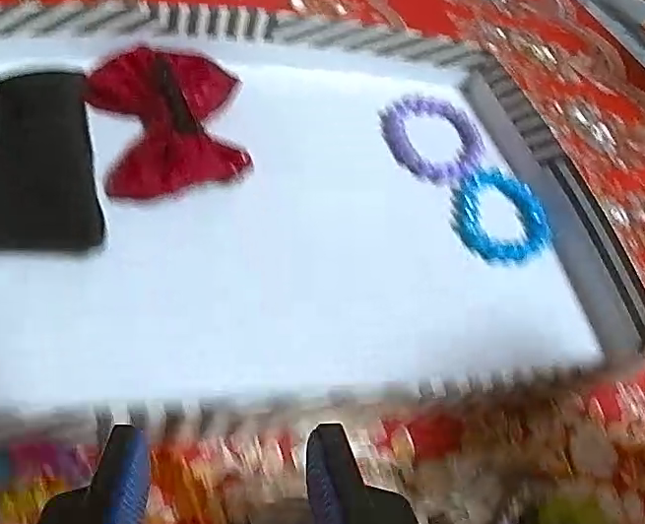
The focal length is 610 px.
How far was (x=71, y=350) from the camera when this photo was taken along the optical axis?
20.4 cm

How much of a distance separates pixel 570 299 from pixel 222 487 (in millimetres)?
205

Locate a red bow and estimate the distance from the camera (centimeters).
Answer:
[171,133], 26.4 centimeters

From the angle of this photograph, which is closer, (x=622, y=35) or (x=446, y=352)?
(x=446, y=352)

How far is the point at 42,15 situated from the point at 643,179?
16.56 inches

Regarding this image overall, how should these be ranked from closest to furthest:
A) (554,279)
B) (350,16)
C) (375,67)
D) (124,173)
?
(124,173), (554,279), (375,67), (350,16)

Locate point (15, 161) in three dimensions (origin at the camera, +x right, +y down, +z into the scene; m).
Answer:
(-0.119, -0.041, 0.213)

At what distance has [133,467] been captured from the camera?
104mm

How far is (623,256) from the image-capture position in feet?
0.93

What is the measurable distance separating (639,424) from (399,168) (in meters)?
0.18

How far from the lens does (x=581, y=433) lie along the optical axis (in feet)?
0.83

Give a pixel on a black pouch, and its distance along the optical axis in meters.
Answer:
[33, 177], 0.213 meters

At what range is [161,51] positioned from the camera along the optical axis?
29.8cm

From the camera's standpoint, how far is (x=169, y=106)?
0.892 ft

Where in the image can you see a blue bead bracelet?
(501,217)

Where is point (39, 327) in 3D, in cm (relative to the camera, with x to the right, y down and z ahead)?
(-10.3, 2.4, 20.5)

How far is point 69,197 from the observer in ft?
0.70

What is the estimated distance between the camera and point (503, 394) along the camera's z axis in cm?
22.5

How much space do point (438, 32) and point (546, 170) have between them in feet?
0.58

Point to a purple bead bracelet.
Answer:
(432, 133)

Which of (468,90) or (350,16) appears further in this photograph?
(350,16)
